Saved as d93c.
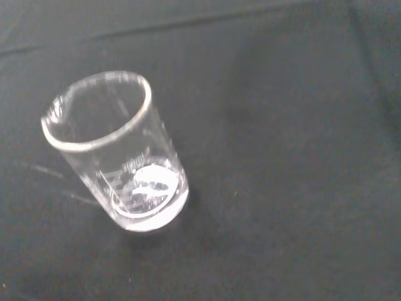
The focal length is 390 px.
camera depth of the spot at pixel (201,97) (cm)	36.5
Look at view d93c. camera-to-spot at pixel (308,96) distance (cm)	33.3
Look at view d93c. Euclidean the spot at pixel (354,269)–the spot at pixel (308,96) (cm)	15.7
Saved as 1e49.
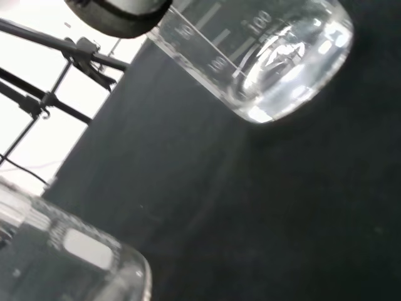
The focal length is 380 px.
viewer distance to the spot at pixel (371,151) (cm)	11.4
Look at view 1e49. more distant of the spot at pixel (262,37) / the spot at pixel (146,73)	spot at pixel (146,73)
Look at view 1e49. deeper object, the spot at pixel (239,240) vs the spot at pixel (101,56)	spot at pixel (101,56)
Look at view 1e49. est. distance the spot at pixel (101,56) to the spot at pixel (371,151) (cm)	63.4
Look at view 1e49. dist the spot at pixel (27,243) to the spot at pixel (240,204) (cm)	7.7
